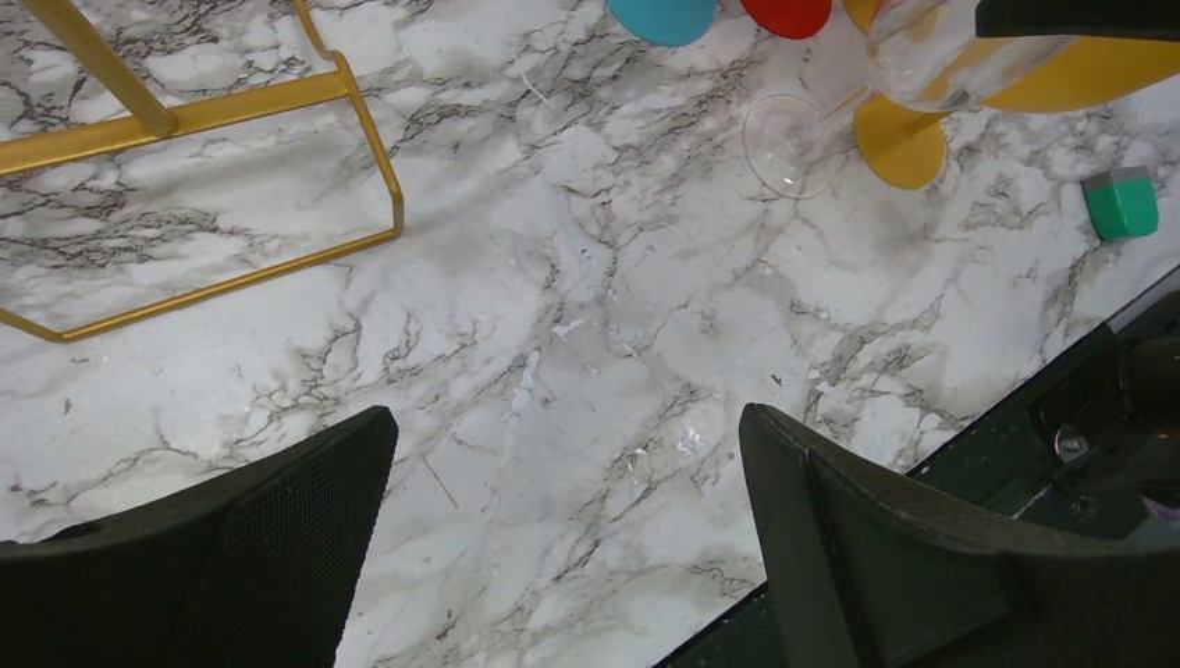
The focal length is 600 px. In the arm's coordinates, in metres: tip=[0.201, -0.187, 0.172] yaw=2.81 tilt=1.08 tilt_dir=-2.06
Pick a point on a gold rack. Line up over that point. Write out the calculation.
Gold rack: pixel (157, 121)
Spot straight below the gripper: (485, 435)
Gap right in the image ≈ -0.135 m
Gap up in the image ≈ 0.114 m
Image right, in the arm's axes = (cos(yaw), sin(yaw)) = (cos(2.81), sin(2.81)) = (-0.946, 0.326)
Image up, in the arm's axes = (-sin(yaw), cos(yaw)) = (-0.326, -0.946)
Move = gap right × image right + gap up × image up = -0.135 × (-0.946, 0.326) + 0.114 × (-0.326, -0.946) = (0.091, -0.152) m
New position = tip + move = (0.201, -0.187) + (0.091, -0.152) = (0.292, -0.339) m
Distance to move = √(0.091² + (-0.152)²) = 0.177 m
Lined up before moving (within 0.02 m)? 0.177 ≥ 0.02, so no
